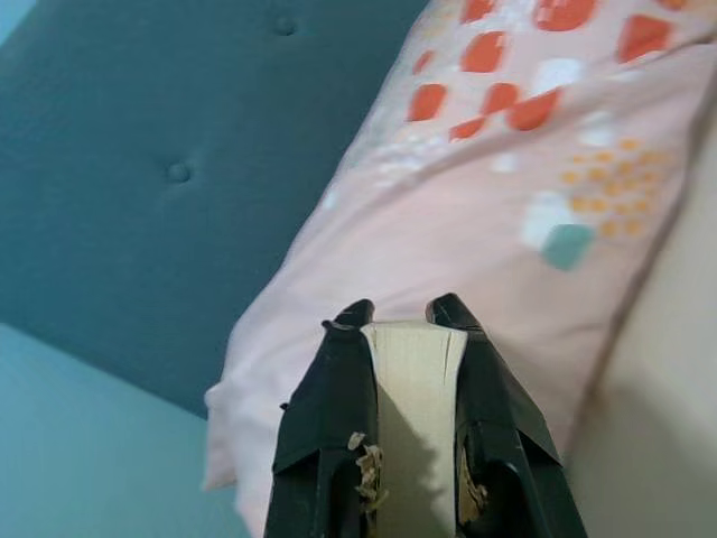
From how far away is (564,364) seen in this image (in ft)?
0.73

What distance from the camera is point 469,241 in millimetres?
223

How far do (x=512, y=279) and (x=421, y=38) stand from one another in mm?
199

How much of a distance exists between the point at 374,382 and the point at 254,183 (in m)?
0.48

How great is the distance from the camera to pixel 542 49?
0.25 m

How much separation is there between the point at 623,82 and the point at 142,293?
0.47 metres

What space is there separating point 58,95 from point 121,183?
10.4 centimetres

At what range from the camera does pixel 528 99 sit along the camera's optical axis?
239 millimetres

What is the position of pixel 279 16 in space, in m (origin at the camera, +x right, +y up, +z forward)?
(-0.097, 0.299, 0.550)

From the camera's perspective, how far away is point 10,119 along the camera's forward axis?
450 mm

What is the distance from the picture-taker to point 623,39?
0.25 metres

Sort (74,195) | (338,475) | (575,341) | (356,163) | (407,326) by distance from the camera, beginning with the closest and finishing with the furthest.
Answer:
(338,475) < (407,326) < (575,341) < (356,163) < (74,195)

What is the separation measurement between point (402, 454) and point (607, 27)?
10.58 inches

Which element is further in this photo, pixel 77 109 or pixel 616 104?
pixel 77 109

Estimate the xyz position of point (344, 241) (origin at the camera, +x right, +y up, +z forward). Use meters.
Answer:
(-0.009, 0.012, 0.258)

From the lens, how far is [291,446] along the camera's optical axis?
0.225 ft

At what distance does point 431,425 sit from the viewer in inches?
2.93

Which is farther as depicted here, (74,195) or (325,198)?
(74,195)

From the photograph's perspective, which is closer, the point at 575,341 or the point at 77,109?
the point at 575,341

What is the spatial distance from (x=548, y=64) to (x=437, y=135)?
69mm

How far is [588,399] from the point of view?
0.712 feet

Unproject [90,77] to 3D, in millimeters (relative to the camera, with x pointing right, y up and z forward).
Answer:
(-284, 195, 476)

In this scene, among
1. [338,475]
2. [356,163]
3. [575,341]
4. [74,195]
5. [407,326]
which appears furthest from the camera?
[74,195]
